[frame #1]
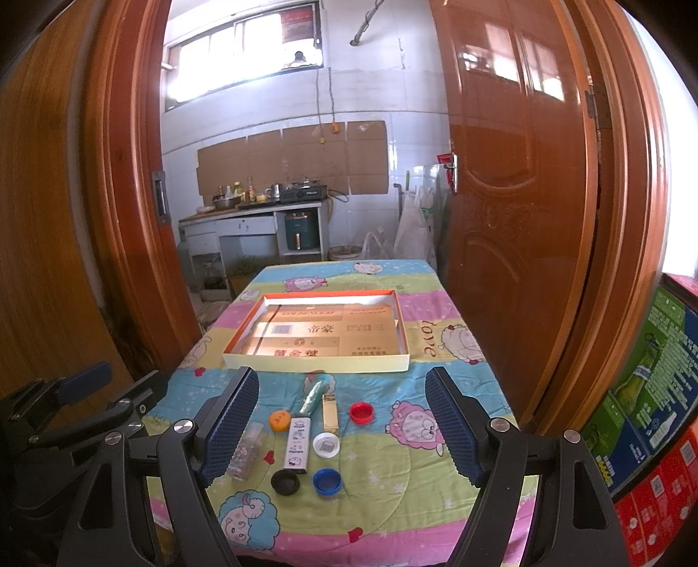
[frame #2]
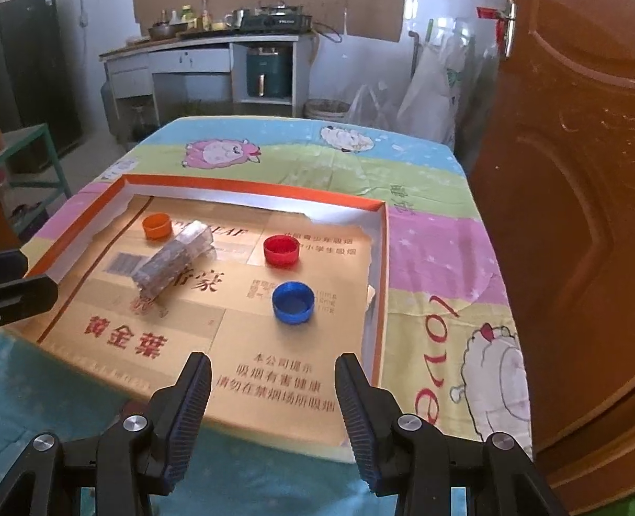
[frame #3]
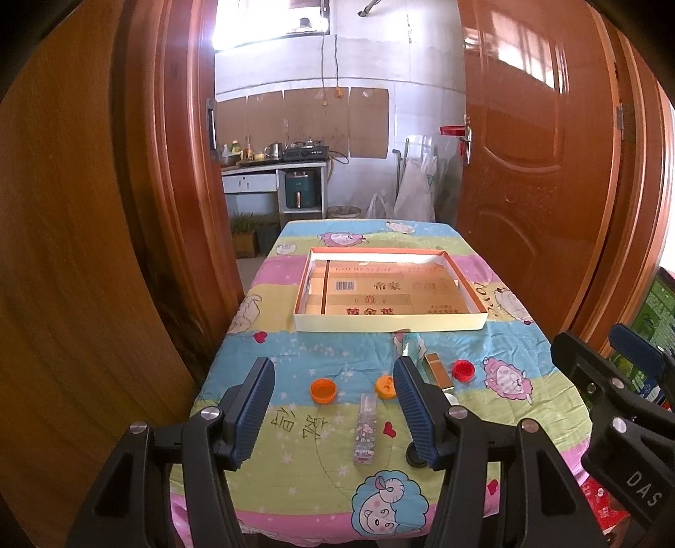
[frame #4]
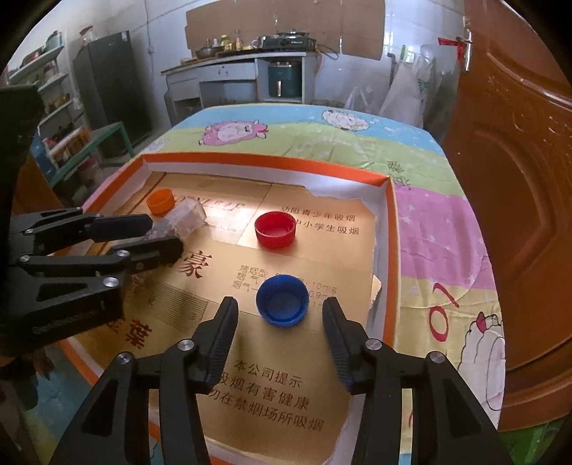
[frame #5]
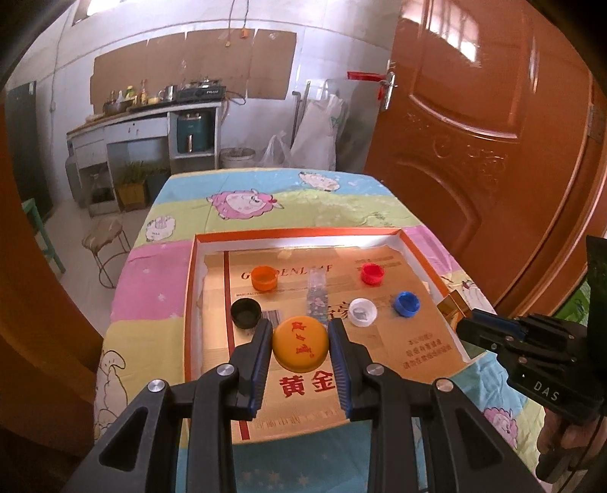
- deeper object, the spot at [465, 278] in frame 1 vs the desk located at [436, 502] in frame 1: the spot at [465, 278] in frame 1
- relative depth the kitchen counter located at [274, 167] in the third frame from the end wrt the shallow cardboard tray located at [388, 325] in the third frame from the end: 124.7 centimeters
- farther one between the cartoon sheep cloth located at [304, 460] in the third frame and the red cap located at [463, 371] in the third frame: the red cap
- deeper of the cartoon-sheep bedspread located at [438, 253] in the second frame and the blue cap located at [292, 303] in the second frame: the cartoon-sheep bedspread
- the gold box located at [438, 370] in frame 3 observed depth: 29.2 centimeters
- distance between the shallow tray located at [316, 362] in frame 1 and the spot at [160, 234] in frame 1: 35.7 centimeters
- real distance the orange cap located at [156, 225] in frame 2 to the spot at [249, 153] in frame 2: 19.7 centimeters
